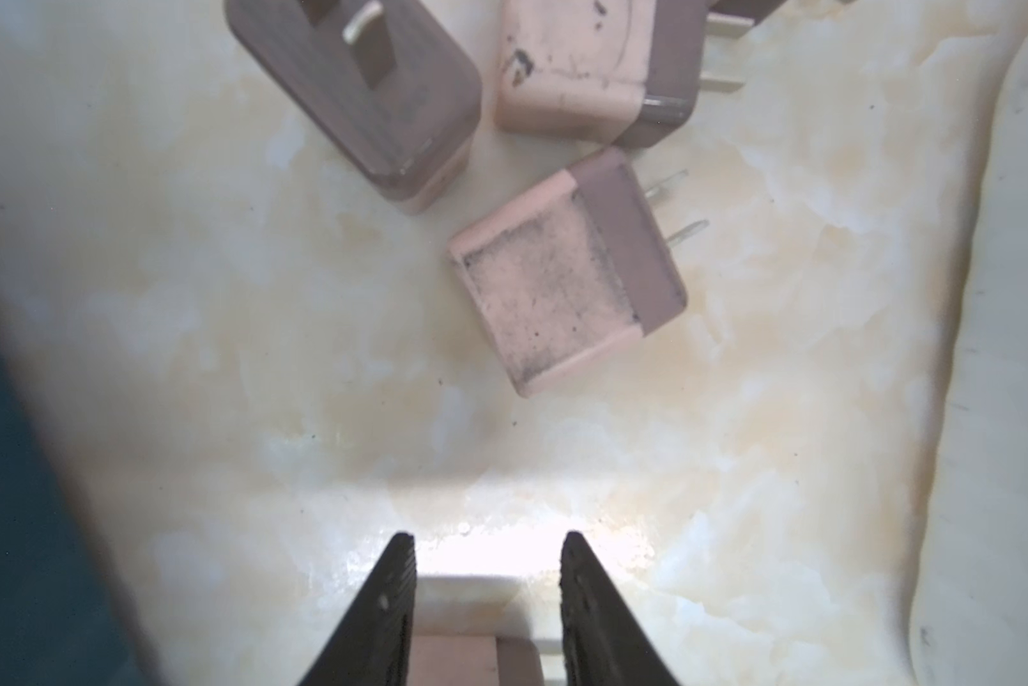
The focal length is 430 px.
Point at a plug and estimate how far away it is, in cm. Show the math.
Location: (387, 118)
Edge pixels: (307, 113), (423, 5)
Size in pixels = √((423 − 307)² + (113 − 5)²) = 158 px
True size ≈ 2.5 cm
Distance = focal length × true size / size in pixels = 430 × 2.5 / 158 = 6.8 cm
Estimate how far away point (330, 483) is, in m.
0.12
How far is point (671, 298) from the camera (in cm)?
9.8
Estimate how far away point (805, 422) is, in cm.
13.2
